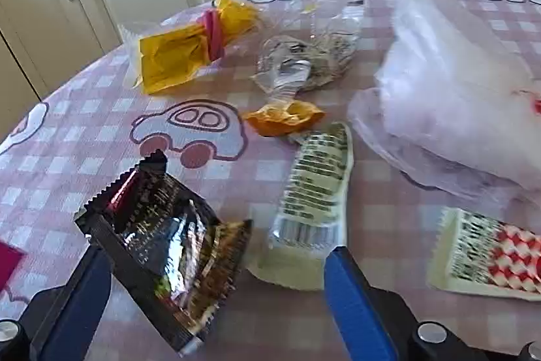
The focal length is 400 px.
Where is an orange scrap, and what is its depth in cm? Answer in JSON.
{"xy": [282, 118], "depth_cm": 18.6}
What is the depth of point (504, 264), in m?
0.114
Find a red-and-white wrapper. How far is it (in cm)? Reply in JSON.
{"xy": [517, 255], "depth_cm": 11.1}
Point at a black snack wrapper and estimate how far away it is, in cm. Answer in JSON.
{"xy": [171, 242], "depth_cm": 14.3}
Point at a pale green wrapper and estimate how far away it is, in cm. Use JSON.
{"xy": [312, 193], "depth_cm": 15.4}
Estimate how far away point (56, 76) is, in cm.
123.1
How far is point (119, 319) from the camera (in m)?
0.144
